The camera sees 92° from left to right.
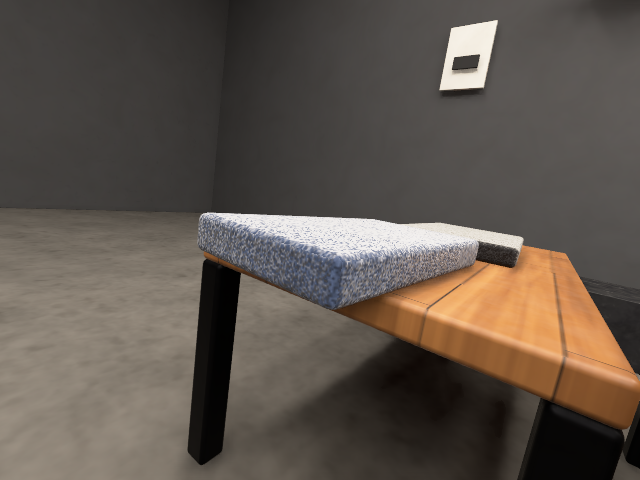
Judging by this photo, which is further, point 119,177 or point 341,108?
point 119,177

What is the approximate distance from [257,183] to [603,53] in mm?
3498

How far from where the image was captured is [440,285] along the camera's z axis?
47.9 cm

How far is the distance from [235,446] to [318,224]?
584mm

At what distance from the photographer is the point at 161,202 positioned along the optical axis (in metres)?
4.230

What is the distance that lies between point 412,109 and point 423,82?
241 millimetres

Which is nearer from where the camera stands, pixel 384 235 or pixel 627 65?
pixel 384 235

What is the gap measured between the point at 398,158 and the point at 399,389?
7.883ft

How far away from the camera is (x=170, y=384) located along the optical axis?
904 mm

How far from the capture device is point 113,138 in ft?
11.902

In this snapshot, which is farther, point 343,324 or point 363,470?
point 343,324

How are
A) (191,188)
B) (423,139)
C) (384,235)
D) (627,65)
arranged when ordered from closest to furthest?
(384,235) < (627,65) < (423,139) < (191,188)

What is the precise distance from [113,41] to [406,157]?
11.322ft

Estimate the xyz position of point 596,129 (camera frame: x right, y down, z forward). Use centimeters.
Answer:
(192.2, -76.8, 215.5)

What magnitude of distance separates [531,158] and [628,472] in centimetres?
215.0

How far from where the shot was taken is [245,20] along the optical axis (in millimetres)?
4165

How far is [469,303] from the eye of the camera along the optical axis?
408 millimetres

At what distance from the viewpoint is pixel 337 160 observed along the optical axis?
3.415 m

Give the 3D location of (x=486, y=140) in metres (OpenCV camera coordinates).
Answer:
(1.372, -0.820, 2.555)

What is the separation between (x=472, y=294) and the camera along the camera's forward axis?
45.4cm

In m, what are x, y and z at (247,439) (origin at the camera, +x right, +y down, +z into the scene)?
(-0.176, 0.484, 0.753)

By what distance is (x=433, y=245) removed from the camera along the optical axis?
0.481 m

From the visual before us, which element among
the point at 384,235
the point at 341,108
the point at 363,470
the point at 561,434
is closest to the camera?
the point at 561,434
